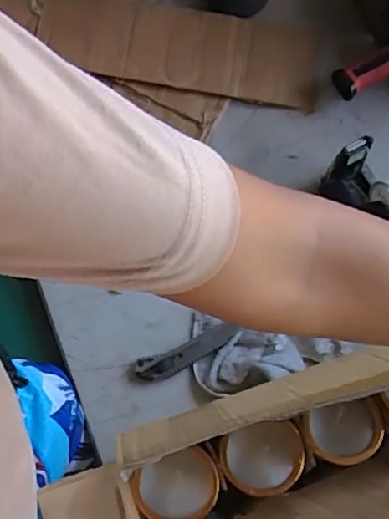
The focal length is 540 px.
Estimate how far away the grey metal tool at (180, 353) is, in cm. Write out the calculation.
Edges: (134, 377), (239, 330)
True size across the view ≈ 14.7 cm
Size in the image = sqrt((239 - 134)^2 + (377 - 330)^2) = 115 px
Depth = focal length * true size / size in the image = 540 * 14.7 / 115 = 69.0 cm
